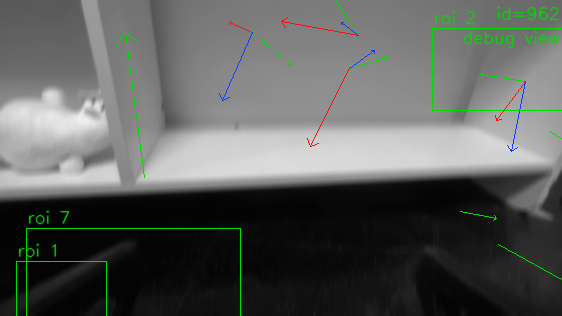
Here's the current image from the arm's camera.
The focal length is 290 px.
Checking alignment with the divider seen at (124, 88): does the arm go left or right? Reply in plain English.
For alignment with the divider seen at (124, 88), the direction of travel is left.
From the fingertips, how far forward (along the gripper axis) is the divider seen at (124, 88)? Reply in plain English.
Along the gripper's pointing direction, the divider seen at (124, 88) lies ahead of the fingertips by 20.3 cm.
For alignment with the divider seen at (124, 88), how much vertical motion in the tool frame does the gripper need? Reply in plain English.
Measured in the wrist cam image, the divider seen at (124, 88)'s vertical distance from the end effector's aim line is 0.4 cm up.
